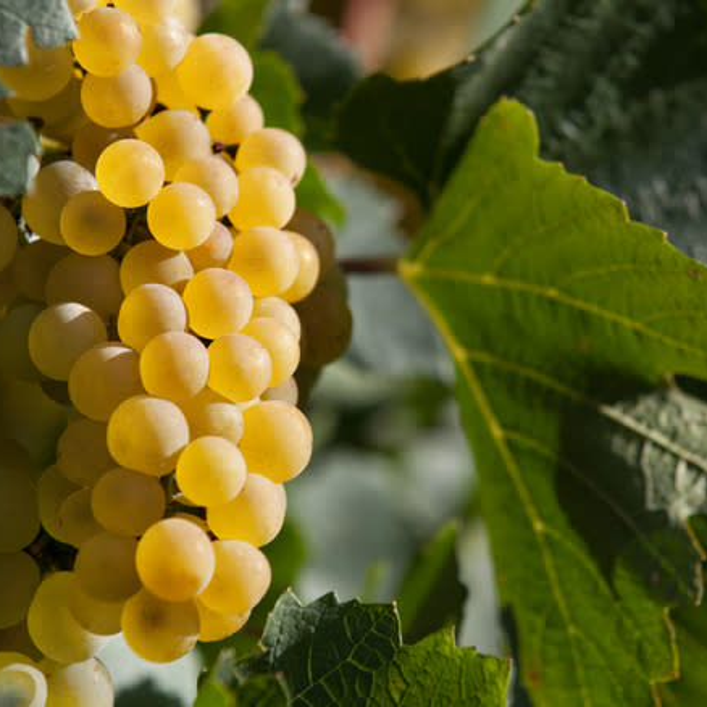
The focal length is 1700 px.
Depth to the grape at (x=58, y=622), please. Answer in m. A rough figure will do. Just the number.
0.26

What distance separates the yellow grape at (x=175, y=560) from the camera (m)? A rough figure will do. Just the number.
0.25

